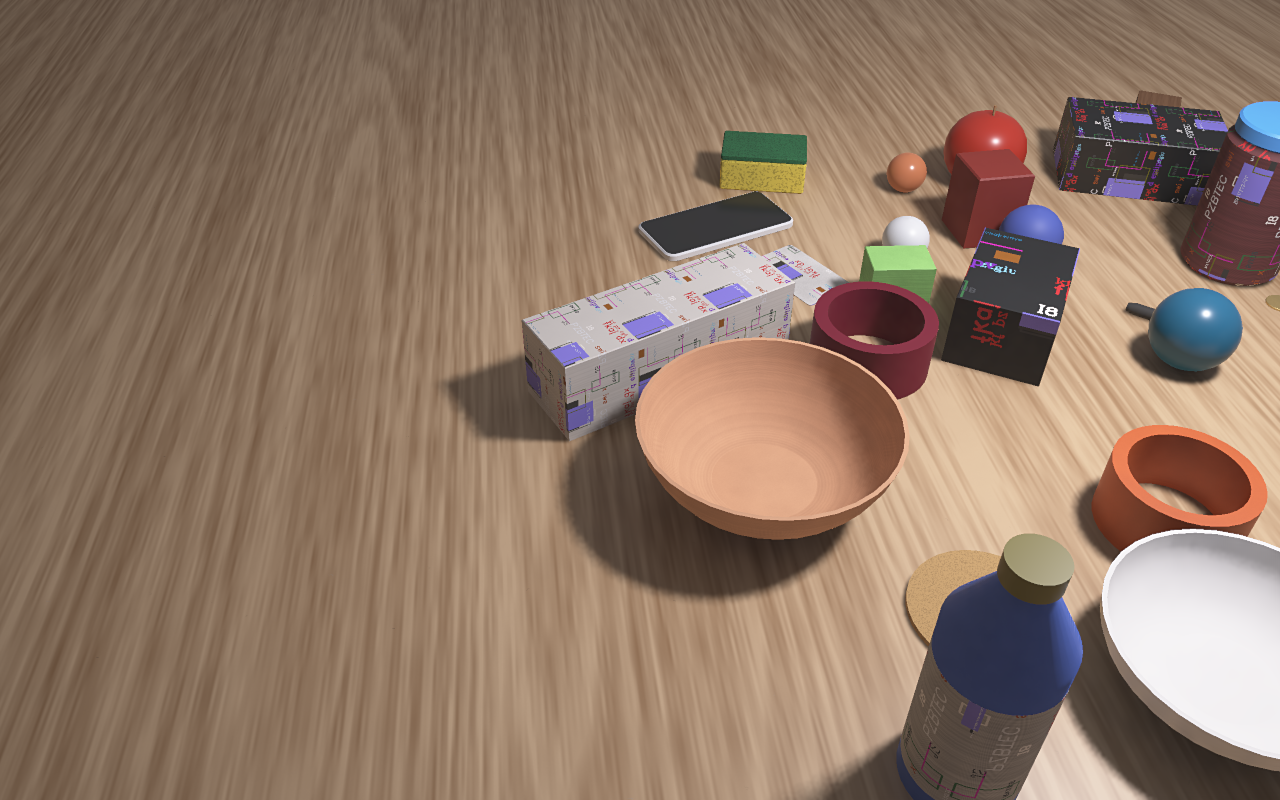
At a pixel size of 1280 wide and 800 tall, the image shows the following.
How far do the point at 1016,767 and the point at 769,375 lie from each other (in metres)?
0.344

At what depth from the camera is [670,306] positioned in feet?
2.547

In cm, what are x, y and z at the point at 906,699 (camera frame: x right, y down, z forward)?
(15.7, 17.6, 59.9)

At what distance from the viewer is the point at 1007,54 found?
132.7 cm

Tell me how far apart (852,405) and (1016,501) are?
132 mm

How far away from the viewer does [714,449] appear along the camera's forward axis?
2.468ft

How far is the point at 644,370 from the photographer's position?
766 mm

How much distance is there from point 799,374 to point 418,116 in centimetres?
64.8

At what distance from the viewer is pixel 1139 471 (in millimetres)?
725

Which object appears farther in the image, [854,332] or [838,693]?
[854,332]

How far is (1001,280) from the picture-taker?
2.674ft

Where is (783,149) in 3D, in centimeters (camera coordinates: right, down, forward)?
(14.7, -25.6, 104.0)

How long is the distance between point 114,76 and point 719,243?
0.835 meters

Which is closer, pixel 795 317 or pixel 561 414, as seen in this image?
pixel 561 414

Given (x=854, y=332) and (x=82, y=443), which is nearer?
(x=82, y=443)

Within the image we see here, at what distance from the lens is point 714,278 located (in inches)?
31.69

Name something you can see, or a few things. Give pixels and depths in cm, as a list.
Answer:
- bowl [771,436]: 76.3 cm
- sponge [763,162]: 103.2 cm

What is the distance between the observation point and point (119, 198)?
3.422 ft
